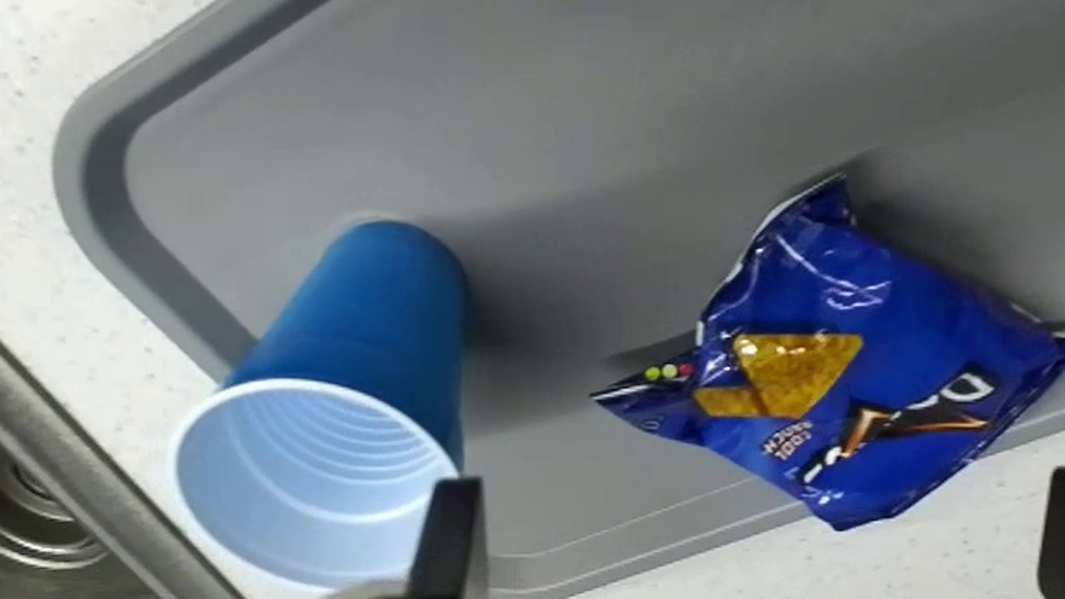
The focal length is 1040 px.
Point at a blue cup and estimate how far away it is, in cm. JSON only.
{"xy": [316, 448], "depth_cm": 34.0}
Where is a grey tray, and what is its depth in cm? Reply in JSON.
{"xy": [556, 76], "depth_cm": 34.1}
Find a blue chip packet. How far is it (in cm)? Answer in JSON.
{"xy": [905, 399], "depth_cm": 36.9}
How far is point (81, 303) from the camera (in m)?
0.42
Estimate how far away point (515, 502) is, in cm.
47.3
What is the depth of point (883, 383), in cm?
36.6
